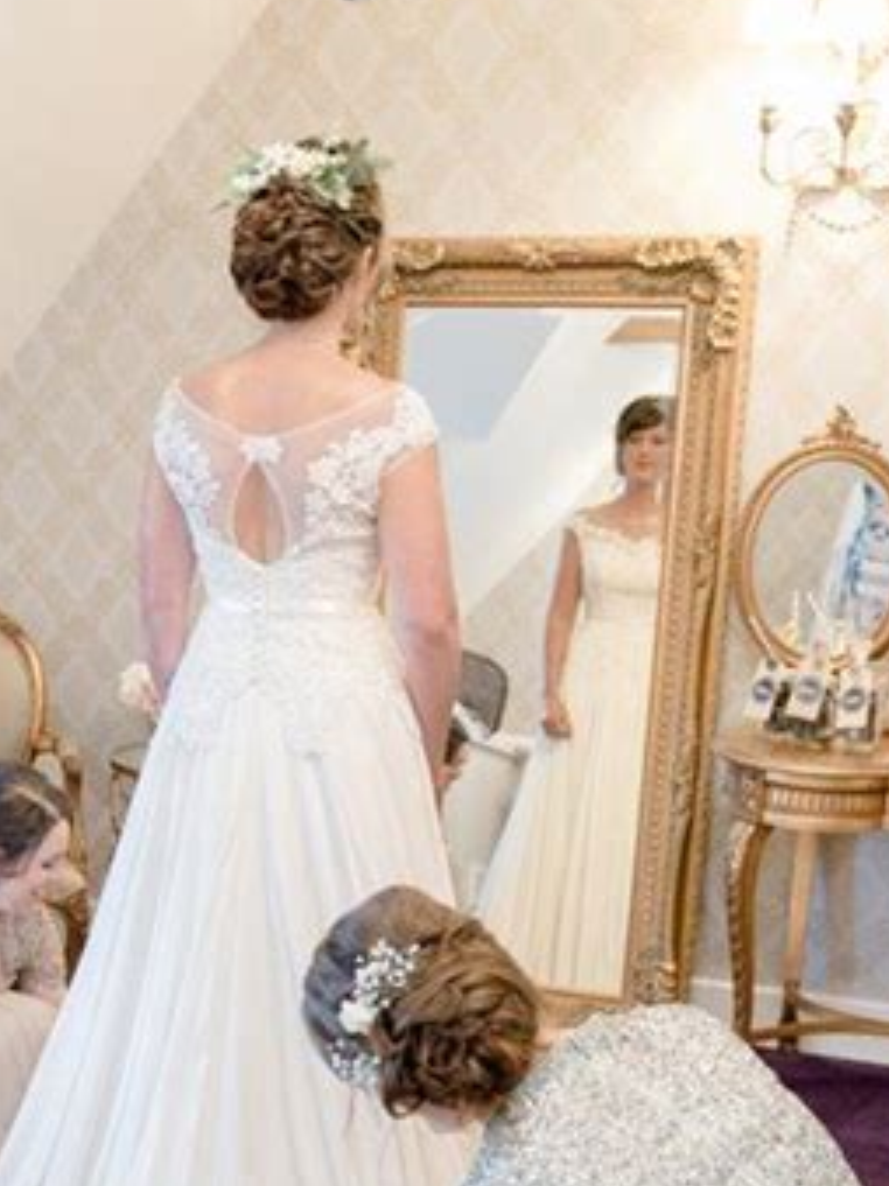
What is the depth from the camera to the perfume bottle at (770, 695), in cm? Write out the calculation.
Edge pixels: (774, 661), (761, 728)
Actual span parallel to the image plane ~ 14.4 cm
Span in pixels = sqrt((774 - 761)**2 + (728 - 661)**2) = 68 px
Focal length ~ 2100 px
Depth = focal length * actual span / span in pixels = 2100 * 14.4 / 68 = 444.7 cm
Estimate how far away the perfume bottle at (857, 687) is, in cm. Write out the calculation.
Edge pixels: (855, 641), (855, 746)
Actual span parallel to the image plane ~ 21.6 cm
Span in pixels = 746 - 641 = 105 px
Depth = focal length * actual span / span in pixels = 2100 * 21.6 / 105 = 432.0 cm
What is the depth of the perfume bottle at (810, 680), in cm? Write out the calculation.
Edge pixels: (815, 634), (811, 740)
Actual span parallel to the image plane ~ 22.1 cm
Span in pixels = sqrt((815 - 811)**2 + (740 - 634)**2) = 106 px
Depth = focal length * actual span / span in pixels = 2100 * 22.1 / 106 = 437.8 cm
